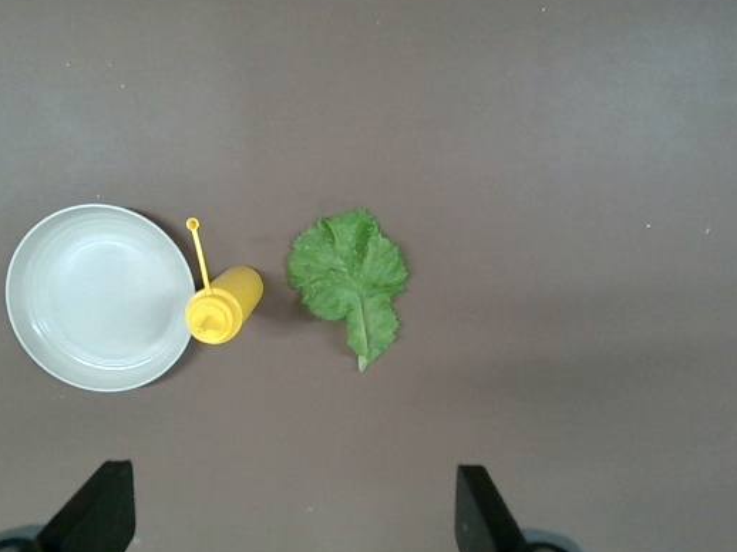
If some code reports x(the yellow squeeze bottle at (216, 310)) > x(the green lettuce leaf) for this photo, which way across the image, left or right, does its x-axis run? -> Left
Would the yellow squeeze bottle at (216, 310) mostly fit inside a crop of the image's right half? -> No
